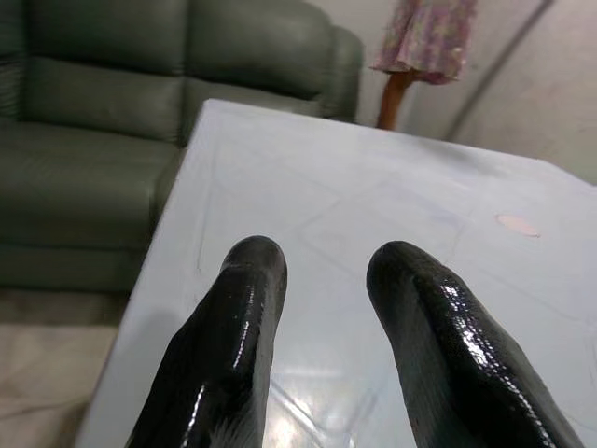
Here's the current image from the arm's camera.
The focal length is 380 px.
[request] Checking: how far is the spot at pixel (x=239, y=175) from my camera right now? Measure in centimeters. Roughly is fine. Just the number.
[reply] 41
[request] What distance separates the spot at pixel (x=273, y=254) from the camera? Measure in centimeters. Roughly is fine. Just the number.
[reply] 9
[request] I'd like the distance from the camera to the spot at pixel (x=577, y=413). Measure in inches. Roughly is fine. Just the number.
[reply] 8
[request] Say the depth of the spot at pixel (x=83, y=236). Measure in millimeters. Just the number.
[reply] 934
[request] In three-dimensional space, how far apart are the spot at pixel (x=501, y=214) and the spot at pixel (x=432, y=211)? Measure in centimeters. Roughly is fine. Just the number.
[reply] 12
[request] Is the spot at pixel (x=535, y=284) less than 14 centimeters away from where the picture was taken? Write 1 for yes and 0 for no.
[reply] 0
